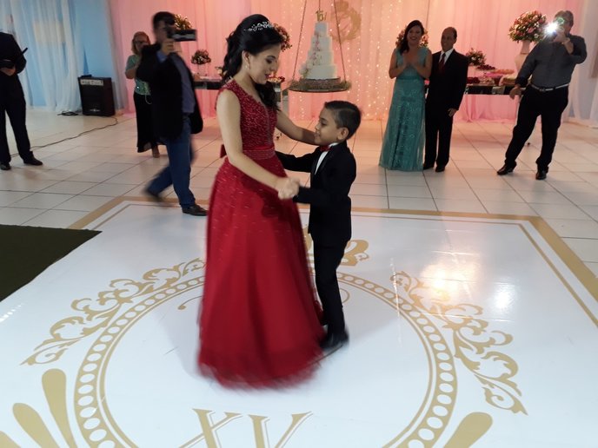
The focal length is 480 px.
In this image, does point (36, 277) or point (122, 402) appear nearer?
point (122, 402)

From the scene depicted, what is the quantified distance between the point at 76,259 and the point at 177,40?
160cm

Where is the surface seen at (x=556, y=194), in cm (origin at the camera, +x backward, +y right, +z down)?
(-435, 235, -27)

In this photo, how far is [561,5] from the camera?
723 centimetres

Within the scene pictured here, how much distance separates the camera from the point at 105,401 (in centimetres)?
190

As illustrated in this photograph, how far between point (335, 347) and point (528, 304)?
1.16 meters

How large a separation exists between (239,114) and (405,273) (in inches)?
63.6

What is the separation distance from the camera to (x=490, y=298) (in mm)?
2652

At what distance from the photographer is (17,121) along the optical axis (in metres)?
4.92

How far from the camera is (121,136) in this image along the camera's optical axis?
672 centimetres

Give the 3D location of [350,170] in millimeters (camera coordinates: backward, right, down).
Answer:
(-1808, 196, -203)

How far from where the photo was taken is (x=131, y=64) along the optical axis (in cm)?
554

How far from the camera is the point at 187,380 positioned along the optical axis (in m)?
2.01

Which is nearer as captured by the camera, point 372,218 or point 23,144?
point 372,218

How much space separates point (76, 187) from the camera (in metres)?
4.46

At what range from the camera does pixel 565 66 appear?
4.32 meters

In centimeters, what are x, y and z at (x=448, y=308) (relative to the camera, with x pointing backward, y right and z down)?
(-255, 80, 45)

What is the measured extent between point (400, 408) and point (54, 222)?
9.70 feet

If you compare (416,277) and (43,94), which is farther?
(43,94)

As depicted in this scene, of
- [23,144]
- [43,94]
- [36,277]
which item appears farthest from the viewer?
[43,94]

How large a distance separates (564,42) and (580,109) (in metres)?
4.09

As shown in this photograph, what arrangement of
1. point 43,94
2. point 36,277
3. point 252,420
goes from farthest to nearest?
point 43,94, point 36,277, point 252,420

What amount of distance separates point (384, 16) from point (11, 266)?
6.66 m
